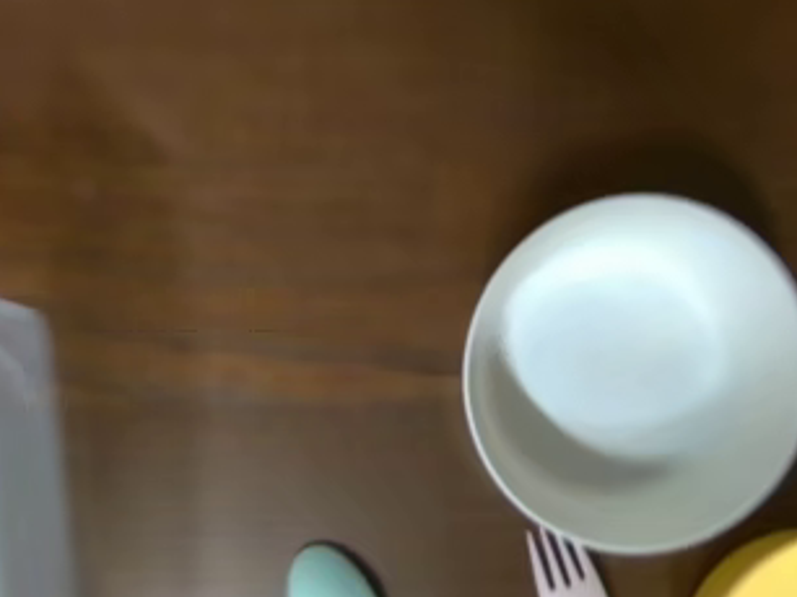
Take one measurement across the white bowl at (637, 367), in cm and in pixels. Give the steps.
Real span ≈ 12.1 cm
Edge pixels: (638, 195), (638, 551)
Span in pixels = 551 − 195 = 356 px
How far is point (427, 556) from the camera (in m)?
0.328
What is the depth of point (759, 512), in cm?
33.5
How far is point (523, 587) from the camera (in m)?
0.331
